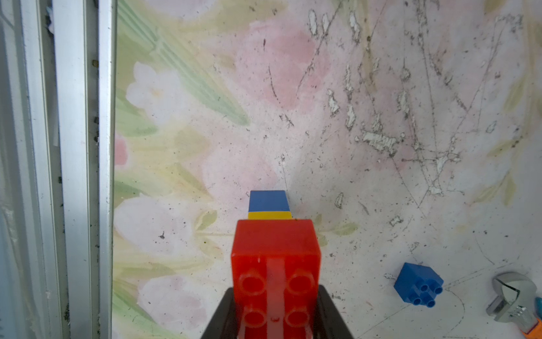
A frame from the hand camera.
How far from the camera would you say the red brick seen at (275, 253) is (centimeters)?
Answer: approx. 7.6 centimeters
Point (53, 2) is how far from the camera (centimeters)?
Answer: approx. 15.4 centimeters
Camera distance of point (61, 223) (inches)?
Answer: approx. 8.0 inches
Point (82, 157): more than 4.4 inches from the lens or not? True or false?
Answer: true
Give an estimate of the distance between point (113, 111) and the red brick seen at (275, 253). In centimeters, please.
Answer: approx. 17.7 centimeters
